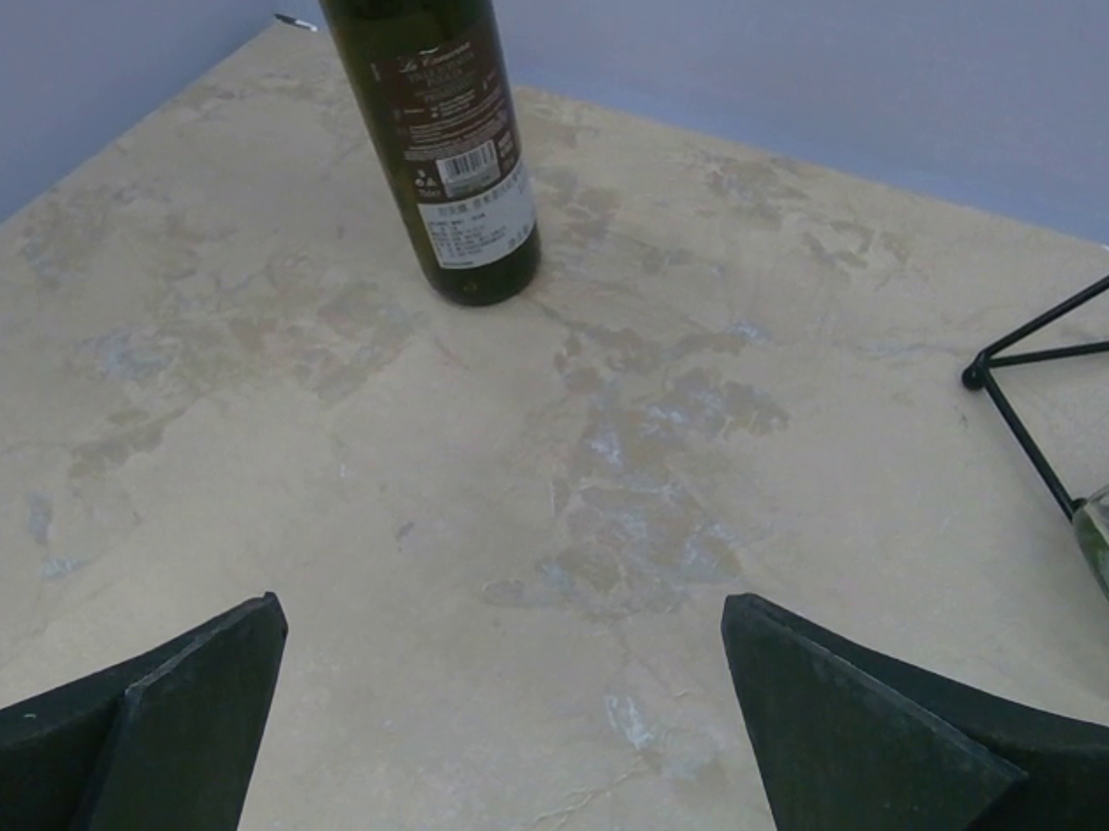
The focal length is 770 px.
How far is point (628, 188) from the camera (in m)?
0.49
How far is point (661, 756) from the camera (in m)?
0.30
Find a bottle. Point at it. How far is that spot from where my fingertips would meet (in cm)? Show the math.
Where the fingertips would meet: at (502, 607), depth ≈ 14.6 cm
Bottle: at (415, 32), depth ≈ 31.9 cm
Forward = object depth − fingertip depth = 31.9 − 14.6 = 17.3 cm
Right of the fingertips ≈ -3.9 cm
Down from the fingertips ≈ -19.8 cm
Total distance = √(forward² + right² + down²) = √(17.3² + (-3.9)² + (-19.8)²) = 26.6 cm
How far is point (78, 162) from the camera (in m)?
0.66
